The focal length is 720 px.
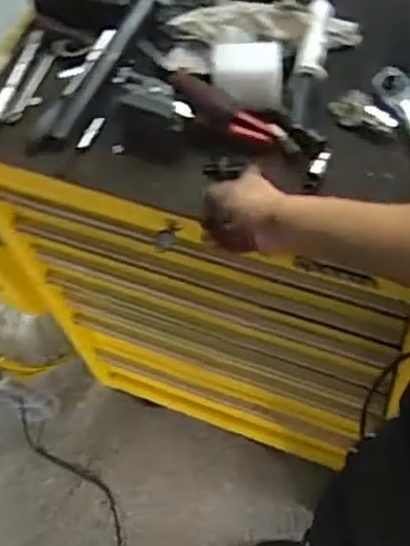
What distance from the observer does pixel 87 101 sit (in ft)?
2.940

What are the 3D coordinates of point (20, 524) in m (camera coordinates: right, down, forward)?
(-0.411, 0.561, 1.600)

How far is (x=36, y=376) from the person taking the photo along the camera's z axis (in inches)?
65.20

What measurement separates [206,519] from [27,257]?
2.540 feet

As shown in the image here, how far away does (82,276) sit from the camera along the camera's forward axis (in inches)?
44.72

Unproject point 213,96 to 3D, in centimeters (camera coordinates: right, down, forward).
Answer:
(1.0, -21.1, 86.5)

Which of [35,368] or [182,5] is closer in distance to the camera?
[182,5]

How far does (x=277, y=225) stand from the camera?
674 millimetres

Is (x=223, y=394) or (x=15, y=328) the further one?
(x=15, y=328)

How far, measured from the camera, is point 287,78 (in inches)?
35.03

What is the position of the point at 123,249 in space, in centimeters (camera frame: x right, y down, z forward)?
(-11.1, -3.1, 98.5)

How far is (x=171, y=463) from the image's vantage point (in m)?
1.631

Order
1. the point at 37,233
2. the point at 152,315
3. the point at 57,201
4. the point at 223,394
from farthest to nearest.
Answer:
1. the point at 223,394
2. the point at 152,315
3. the point at 37,233
4. the point at 57,201

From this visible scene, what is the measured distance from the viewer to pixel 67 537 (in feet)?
5.185

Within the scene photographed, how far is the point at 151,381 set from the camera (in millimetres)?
1471

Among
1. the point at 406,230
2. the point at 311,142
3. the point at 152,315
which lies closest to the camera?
the point at 406,230

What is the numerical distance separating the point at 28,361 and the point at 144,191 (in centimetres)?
90.4

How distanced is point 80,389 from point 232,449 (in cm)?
37.8

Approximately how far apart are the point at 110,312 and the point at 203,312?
22.7 cm

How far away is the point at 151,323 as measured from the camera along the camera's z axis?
1206mm

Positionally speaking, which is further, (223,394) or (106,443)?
(106,443)

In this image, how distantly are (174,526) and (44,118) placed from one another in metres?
1.015

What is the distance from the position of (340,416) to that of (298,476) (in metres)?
0.469
